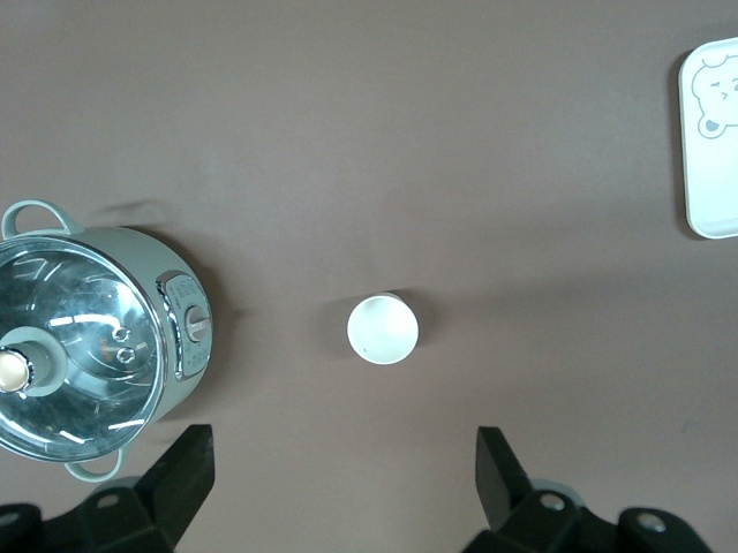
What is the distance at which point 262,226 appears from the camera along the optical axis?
562mm

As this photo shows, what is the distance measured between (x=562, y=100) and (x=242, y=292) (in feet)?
1.492

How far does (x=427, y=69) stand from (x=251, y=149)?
231 millimetres

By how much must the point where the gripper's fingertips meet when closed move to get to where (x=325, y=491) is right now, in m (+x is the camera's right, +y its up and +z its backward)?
(-0.054, -0.226, -0.447)

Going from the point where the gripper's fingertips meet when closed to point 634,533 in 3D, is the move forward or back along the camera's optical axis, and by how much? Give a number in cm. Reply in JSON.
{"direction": "back", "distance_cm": 7.1}

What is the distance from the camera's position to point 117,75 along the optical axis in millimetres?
542

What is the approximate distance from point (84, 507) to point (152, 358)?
43.5cm

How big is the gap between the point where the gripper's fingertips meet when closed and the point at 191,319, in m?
0.380

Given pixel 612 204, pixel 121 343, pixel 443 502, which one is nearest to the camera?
pixel 121 343

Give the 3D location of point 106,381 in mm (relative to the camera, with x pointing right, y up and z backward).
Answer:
(-305, -115, -509)

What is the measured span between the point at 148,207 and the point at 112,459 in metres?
0.351

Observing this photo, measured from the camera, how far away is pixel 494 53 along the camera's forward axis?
519mm

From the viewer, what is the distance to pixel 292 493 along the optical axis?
614mm

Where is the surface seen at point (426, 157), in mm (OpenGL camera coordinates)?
(64, 150, -540)

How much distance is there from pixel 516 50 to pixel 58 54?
55.2cm

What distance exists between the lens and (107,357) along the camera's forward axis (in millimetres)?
507

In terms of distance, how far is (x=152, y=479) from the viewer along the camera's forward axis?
0.117m

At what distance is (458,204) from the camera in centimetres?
54.6

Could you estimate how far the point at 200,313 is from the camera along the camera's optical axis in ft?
1.677

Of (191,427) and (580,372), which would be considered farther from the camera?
(580,372)

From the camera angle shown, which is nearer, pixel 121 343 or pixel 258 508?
pixel 121 343

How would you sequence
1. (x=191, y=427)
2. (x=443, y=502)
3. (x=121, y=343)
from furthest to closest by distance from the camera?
(x=443, y=502)
(x=121, y=343)
(x=191, y=427)

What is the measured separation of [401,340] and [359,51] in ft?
1.125

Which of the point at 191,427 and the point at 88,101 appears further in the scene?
the point at 88,101

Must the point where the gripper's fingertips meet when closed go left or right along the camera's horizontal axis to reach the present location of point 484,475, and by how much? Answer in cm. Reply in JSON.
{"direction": "right", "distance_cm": 4.5}

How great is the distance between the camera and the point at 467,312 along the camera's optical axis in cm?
56.5

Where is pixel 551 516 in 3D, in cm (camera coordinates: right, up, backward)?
(4.0, -5.3, -10.0)
